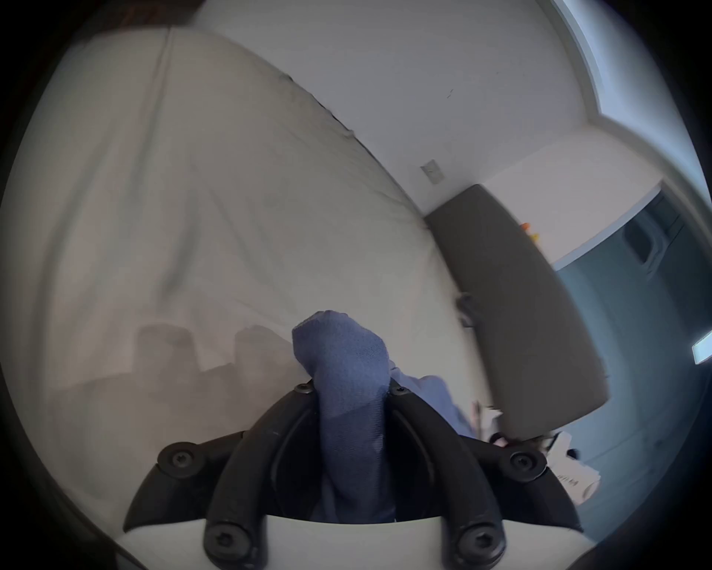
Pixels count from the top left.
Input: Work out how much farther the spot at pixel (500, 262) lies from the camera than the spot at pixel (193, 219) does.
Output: It's 29.1 inches deeper.
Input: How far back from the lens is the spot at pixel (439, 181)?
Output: Approximately 51.1 inches.
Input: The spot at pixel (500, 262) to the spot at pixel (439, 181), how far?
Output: ~29.4 inches
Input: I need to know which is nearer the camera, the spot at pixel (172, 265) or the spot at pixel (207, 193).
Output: The spot at pixel (172, 265) is nearer the lens.
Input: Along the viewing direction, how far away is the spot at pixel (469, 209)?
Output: The depth is 47.2 inches.
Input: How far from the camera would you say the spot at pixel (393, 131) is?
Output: I'd estimate 40.9 inches.
